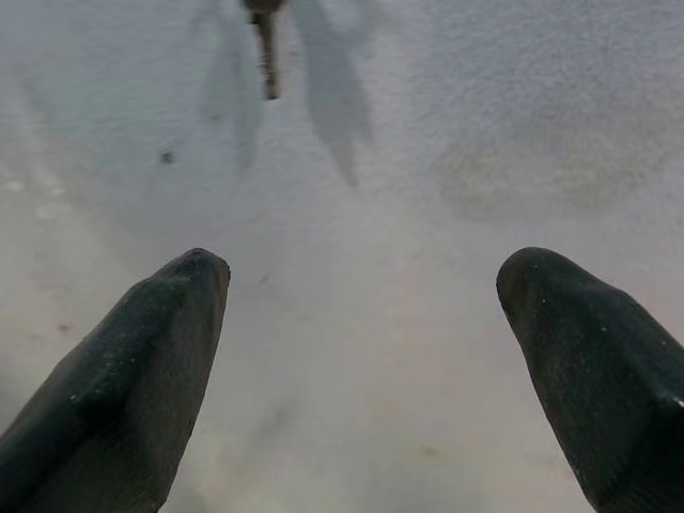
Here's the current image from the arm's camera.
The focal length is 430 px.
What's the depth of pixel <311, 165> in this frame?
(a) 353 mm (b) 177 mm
(b)
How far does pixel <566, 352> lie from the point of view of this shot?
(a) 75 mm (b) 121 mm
(a)
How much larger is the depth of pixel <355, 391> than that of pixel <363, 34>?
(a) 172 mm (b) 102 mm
(b)
